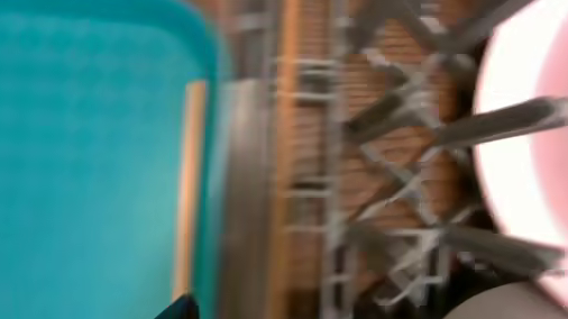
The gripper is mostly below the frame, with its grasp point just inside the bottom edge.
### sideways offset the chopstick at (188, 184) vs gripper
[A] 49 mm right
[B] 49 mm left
[B]

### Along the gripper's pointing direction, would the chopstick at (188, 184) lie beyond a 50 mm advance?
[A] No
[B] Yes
[B]

